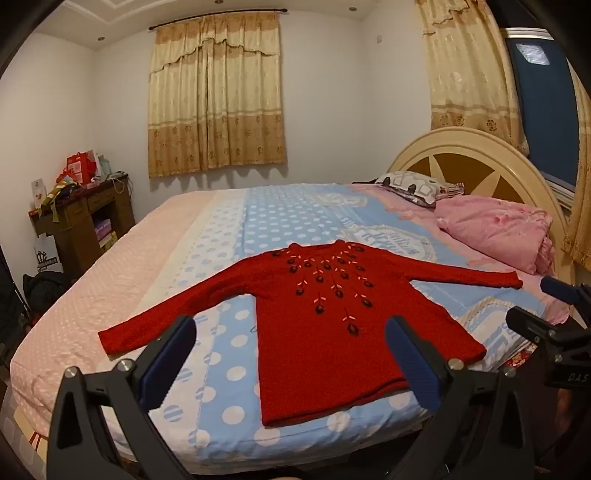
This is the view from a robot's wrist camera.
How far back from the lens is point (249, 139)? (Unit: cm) 207.7 centimeters
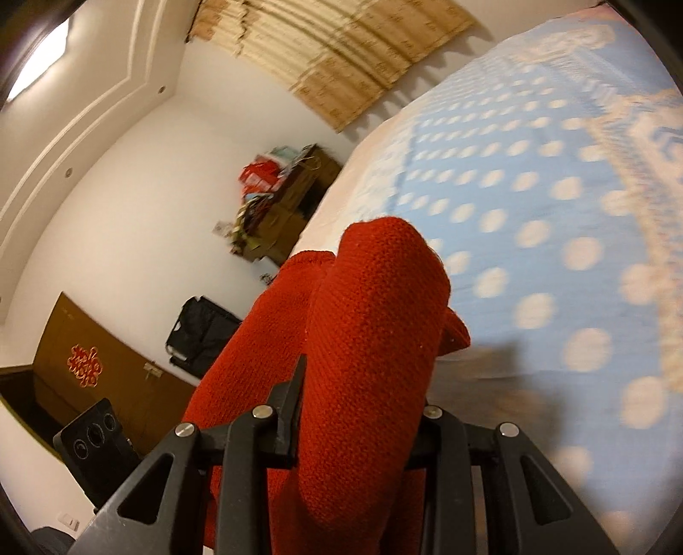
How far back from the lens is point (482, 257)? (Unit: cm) 21.0 centimeters
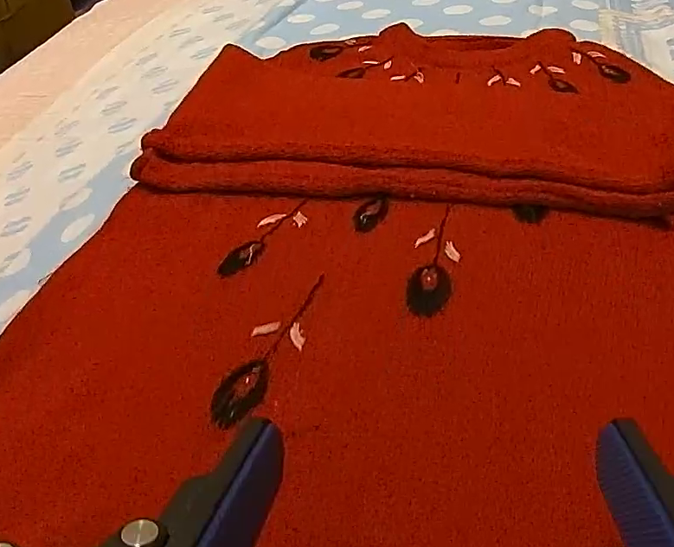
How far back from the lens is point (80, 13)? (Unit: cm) 178.6 centimeters
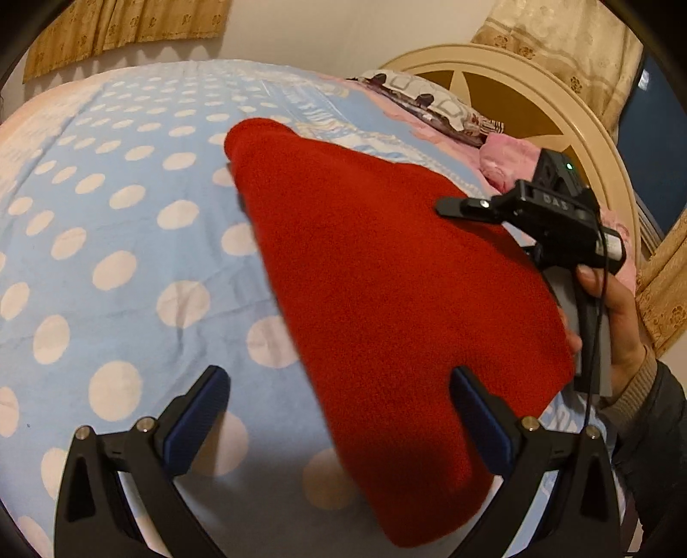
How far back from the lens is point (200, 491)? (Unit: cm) 7.5 centimeters
